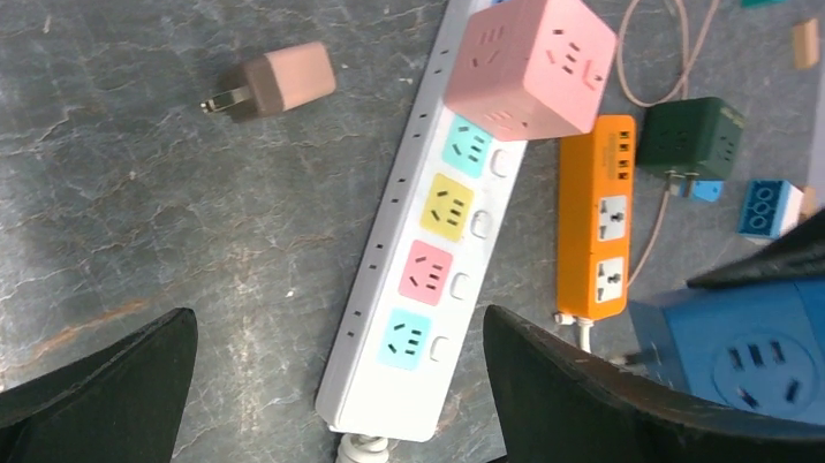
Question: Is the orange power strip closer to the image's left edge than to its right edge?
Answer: no

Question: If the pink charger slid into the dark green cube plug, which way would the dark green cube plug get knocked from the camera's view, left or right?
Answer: right

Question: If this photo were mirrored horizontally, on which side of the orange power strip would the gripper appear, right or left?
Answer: right

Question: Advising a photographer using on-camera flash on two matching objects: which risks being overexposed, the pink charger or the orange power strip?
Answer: the pink charger

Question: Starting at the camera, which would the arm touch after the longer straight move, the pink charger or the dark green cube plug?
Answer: the dark green cube plug

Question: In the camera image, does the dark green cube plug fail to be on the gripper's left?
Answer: yes

